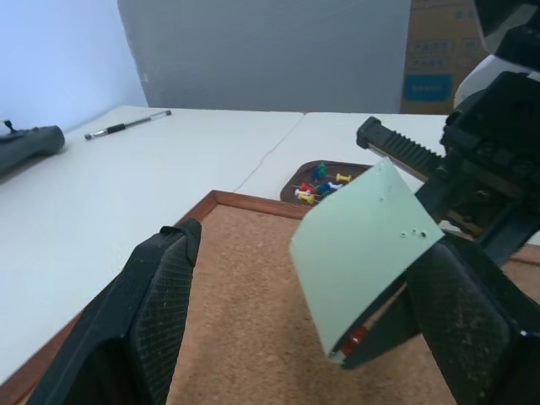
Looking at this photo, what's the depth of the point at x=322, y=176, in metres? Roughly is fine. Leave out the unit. 0.32
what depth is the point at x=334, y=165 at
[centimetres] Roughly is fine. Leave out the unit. 34
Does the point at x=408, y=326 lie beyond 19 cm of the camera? no
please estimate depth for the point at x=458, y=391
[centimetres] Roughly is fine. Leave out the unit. 7
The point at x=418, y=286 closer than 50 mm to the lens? no
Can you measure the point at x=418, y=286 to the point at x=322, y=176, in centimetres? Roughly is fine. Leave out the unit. 24
